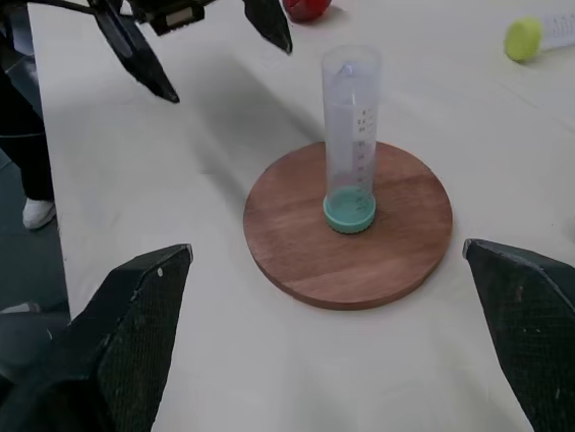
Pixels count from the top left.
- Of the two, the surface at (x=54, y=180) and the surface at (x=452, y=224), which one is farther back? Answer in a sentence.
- Of the surface at (x=54, y=180) and the surface at (x=452, y=224), the more distant from the viewpoint is the surface at (x=54, y=180).
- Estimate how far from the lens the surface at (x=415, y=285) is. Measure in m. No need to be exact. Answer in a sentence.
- The range from the camera to the surface at (x=415, y=285) is 0.24 metres.
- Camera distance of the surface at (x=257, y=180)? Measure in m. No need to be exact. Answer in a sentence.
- Seen from the camera, the surface at (x=257, y=180) lies at a depth of 0.30 metres.
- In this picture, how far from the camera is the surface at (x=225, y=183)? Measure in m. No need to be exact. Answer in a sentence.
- The distance from the camera to the surface at (x=225, y=183) is 0.32 metres.
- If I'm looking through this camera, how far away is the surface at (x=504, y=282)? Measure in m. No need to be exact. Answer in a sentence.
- In camera coordinates, the surface at (x=504, y=282) has a depth of 0.08 metres.
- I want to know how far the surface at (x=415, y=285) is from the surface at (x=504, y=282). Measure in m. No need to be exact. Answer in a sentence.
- The direct distance between the surface at (x=415, y=285) and the surface at (x=504, y=282) works out to 0.16 metres.
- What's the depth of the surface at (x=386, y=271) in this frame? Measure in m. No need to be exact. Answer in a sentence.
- From the viewpoint of this photo, the surface at (x=386, y=271) is 0.24 metres away.
